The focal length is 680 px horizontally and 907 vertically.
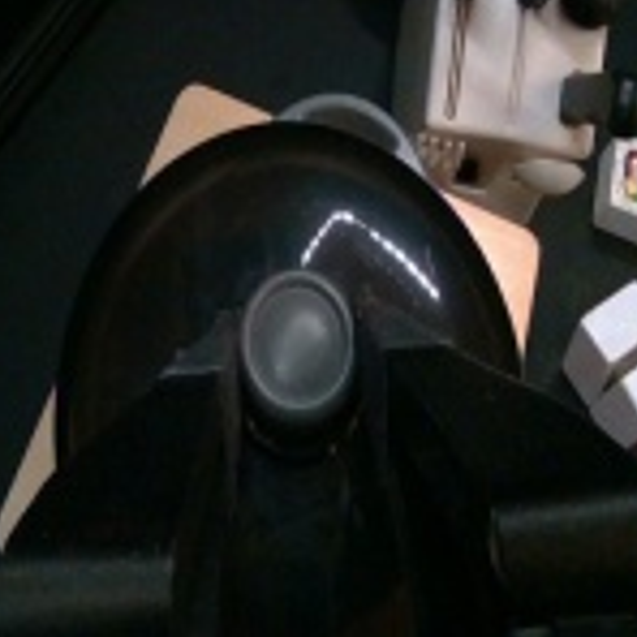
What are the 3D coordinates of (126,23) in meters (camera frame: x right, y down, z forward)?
(-0.116, -0.134, 0.395)

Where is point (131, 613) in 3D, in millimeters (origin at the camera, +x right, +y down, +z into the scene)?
(-19, 23, 71)

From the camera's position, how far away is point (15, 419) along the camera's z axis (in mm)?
327

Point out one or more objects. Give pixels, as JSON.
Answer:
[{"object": "tan wooden block", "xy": [200, 126]}, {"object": "black round domed pot lid", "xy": [286, 230]}, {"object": "small round grey metal pot", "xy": [385, 126]}]

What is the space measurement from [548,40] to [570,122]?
2.5 cm

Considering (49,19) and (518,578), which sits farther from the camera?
(49,19)

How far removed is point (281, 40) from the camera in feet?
1.301

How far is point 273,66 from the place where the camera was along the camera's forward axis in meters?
0.391

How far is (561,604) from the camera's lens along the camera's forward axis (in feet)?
0.245

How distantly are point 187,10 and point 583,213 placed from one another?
247mm

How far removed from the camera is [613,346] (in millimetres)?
316

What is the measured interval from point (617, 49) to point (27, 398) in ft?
1.201

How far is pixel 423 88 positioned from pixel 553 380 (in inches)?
5.39

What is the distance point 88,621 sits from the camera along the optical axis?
0.232ft

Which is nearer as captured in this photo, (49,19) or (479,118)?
(479,118)

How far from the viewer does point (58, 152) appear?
1.207ft

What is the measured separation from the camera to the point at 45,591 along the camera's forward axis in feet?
0.233

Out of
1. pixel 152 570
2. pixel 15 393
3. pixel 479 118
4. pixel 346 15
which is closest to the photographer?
pixel 152 570
